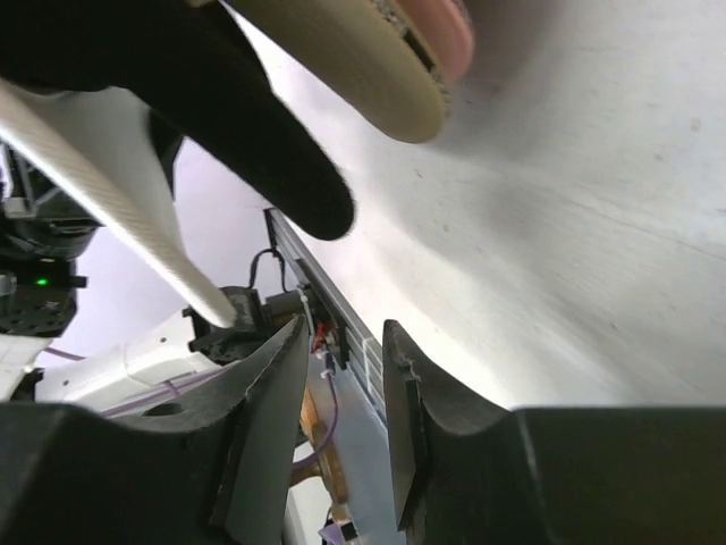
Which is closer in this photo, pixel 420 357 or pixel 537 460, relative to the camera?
pixel 537 460

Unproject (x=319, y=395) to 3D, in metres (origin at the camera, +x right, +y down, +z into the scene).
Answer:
(-0.073, 0.193, 0.738)

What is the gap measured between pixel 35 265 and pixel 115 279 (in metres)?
0.48

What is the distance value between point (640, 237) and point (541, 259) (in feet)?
0.13

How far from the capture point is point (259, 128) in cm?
10.1

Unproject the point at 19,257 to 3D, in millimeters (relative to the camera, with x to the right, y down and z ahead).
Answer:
(-254, -16, 324)

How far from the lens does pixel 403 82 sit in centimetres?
10.7

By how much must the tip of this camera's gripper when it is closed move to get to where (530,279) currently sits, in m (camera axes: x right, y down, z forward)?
(0.066, -0.016, 0.010)

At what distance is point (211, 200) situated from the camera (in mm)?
789

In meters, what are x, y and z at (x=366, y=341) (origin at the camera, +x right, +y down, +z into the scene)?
(0.003, 0.056, 0.402)

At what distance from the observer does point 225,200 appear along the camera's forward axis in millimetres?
800

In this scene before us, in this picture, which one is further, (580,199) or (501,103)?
(501,103)

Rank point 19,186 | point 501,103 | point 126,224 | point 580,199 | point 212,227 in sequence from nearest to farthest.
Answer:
point 126,224
point 580,199
point 501,103
point 19,186
point 212,227

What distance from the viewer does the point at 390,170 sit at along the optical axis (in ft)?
0.83

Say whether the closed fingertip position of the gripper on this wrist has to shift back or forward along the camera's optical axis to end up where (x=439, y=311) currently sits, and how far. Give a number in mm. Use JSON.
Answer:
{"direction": "forward", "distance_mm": 90}

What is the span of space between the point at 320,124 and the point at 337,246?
0.11 m

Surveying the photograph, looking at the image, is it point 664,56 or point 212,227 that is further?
point 212,227

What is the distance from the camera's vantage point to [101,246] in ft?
2.45

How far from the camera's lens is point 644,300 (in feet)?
0.38

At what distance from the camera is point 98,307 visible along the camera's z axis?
2.555 feet

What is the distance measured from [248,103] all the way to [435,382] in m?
0.07

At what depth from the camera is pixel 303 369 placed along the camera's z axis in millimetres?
140

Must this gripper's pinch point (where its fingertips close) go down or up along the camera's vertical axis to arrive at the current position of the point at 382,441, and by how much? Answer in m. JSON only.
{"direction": "down", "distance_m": 0.141}

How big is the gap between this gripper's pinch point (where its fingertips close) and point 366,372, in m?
0.29

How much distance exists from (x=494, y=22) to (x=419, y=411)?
5.17 inches

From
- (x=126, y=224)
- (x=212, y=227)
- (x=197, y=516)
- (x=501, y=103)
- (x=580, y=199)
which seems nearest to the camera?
(x=197, y=516)

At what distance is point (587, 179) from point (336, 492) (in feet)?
2.49
